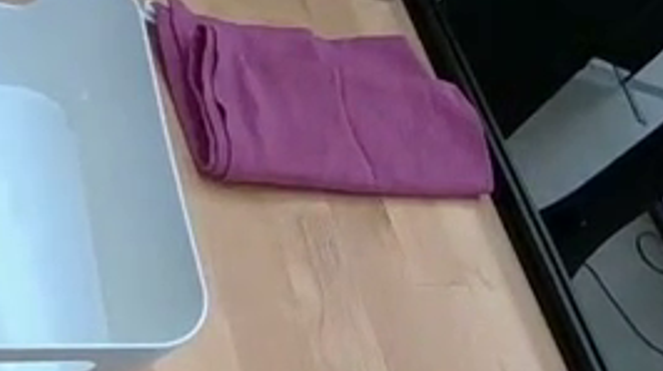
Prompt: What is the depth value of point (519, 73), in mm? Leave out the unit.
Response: 2091

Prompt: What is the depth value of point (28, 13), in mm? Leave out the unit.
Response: 385

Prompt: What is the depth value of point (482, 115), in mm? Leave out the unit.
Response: 634

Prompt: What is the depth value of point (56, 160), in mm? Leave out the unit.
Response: 403

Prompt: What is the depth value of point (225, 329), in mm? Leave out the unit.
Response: 402

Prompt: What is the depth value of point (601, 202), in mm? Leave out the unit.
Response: 1919

